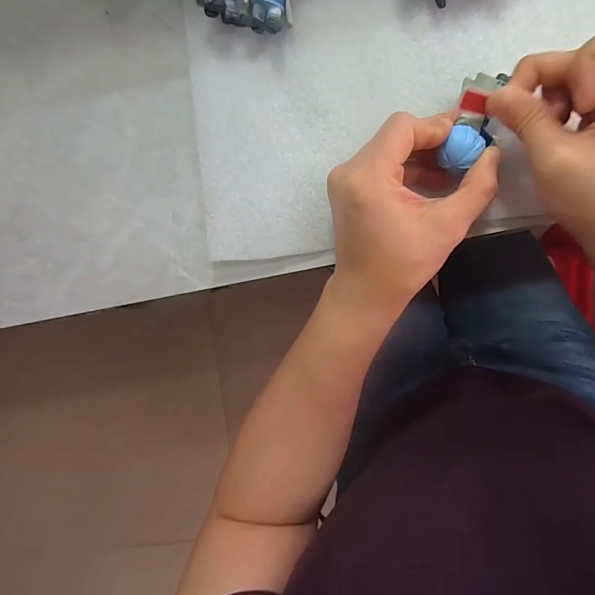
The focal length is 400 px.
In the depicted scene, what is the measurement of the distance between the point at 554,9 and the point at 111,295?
1.105ft

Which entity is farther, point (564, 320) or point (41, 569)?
point (41, 569)

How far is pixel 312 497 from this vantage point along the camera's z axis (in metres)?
0.285

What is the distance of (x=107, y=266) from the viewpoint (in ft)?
0.933

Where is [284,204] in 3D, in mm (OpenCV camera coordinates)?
(-7, -61, 251)

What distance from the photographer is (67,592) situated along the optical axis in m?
1.787

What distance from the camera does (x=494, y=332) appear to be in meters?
0.418

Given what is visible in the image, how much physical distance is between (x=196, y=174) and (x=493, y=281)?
343 millimetres

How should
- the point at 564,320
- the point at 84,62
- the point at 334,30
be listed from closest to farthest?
the point at 334,30 < the point at 84,62 < the point at 564,320

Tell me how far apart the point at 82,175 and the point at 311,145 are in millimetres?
158

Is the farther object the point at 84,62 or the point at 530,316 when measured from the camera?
the point at 530,316

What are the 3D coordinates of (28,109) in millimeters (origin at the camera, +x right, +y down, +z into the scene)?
(-183, -132, 286)

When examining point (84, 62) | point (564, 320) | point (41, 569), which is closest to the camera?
point (84, 62)

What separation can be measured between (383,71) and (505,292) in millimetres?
302

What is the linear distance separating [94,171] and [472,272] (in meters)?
0.378

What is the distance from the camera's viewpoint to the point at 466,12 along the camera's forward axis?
0.700 ft

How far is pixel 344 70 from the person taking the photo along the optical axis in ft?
0.766

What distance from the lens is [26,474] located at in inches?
66.59

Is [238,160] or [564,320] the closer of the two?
[238,160]

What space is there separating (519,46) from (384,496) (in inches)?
11.02

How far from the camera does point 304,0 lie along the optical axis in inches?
9.23

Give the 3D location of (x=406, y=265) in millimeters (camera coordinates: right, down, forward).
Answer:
(56, -17, 195)

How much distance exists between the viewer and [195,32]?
9.85 inches
